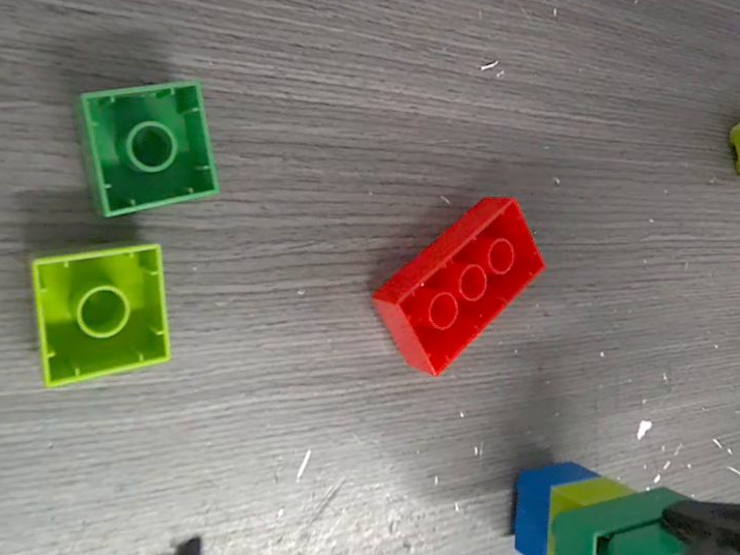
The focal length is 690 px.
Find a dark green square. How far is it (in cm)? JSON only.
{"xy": [149, 148], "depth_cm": 20.1}
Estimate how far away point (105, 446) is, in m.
0.209
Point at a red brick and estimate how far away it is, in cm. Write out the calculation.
Location: (459, 287)
Edge pixels: (395, 344), (528, 222)
Size in the image = √((528 − 395)² + (344 − 222)²) = 180 px
Real size ≈ 6.9 cm
Depth = focal length × real size ÷ size in the image = 690 × 6.9 ÷ 180 = 26.4 cm
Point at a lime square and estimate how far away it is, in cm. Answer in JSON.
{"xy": [101, 314], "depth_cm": 19.3}
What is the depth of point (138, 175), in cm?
20.0
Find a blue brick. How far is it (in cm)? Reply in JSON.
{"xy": [535, 509], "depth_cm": 28.7}
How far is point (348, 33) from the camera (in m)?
0.253
